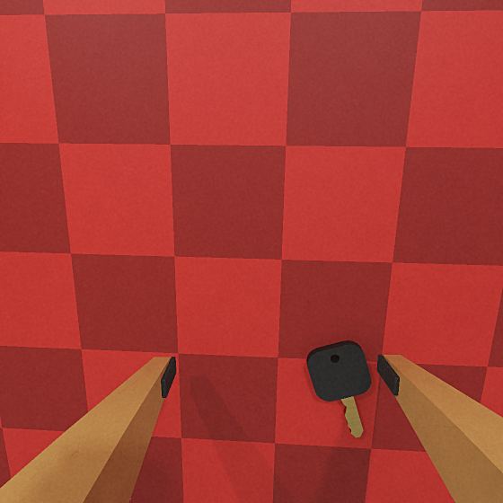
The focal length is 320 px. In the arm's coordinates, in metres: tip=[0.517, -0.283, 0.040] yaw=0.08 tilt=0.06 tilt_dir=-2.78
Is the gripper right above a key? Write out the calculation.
Key: pixel (340, 377)
Going straight down, the gripper lands at: (276, 349)
Gap right in the picture ≈ 0.029 m
Gap up in the picture ≈ -0.011 m
Picture right, in the arm's axes = (cos(yaw), sin(yaw)) = (cos(0.08), sin(0.08)) = (0.997, 0.080)
Picture up, in the arm's axes = (-sin(yaw), cos(yaw)) = (-0.080, 0.997)
Move = gap right × picture right + gap up × picture up = 0.029 × (0.997, 0.080) + (-0.011) × (-0.080, 0.997) = (0.030, -0.009) m
New position = tip + move = (0.517, -0.283) + (0.030, -0.009) = (0.547, -0.292) m
Length of the move = √(0.030² + (-0.009)²) = 0.031 m
Lined up (within 0.02 m)? 0.031 ≥ 0.02, so no
